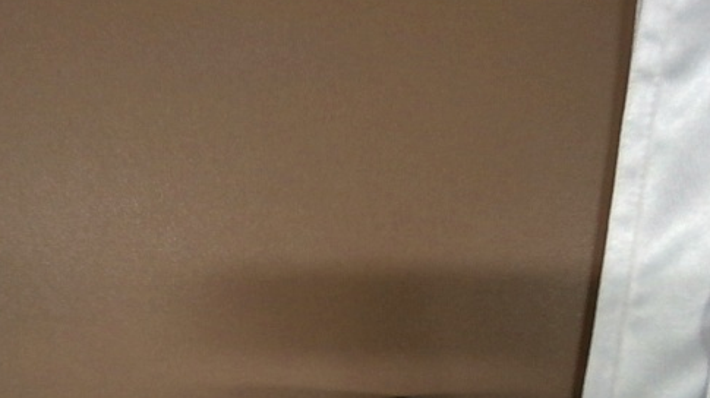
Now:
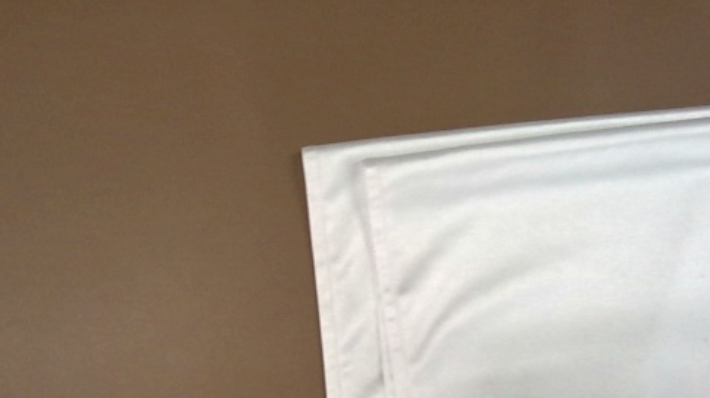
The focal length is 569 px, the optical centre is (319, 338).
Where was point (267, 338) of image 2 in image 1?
[495, 217]
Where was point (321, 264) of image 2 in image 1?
[645, 76]
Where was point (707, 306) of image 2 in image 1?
out of view
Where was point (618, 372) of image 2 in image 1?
out of view
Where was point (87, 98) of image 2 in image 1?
out of view
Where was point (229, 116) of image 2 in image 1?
out of view
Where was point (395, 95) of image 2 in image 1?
out of view
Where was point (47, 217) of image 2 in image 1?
out of view
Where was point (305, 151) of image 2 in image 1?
out of view
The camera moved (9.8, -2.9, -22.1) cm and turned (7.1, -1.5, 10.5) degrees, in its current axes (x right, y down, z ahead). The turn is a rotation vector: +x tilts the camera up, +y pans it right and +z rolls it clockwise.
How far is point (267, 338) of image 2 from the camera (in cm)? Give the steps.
In image 1: (495, 217)
Lens distortion: small
Without the rotation = (495, 217) rotated by (-7.1, 1.5, -10.5) degrees = (489, 257)
Parallax in x = 489 - 267 = 222 px
Pixels from centre = 489 - 319 = 170 px
Depth = (focal length * move right - pixels from centre * move ahead) / parallax = (569 * 9.8 - 170 * (-22.1)) / 222 = (5576.2 - (-3757)) / 222 = 9333.2 / 222 = 42.0 cm
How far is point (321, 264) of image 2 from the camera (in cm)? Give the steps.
In image 1: (645, 76)
Lens distortion: small
Without the rotation = (645, 76) rotated by (-7.1, 1.5, -10.5) degrees = (602, 101)
Parallax in x = 602 - 321 = 281 px
Pixels from centre = 602 - 319 = 283 px
Depth = (focal length * move right - pixels from centre * move ahead) / parallax = (569 * 9.8 - 283 * (-22.1)) / 281 = (5576.2 - (-6254.3)) / 281 = 11830.5 / 281 = 42.1 cm
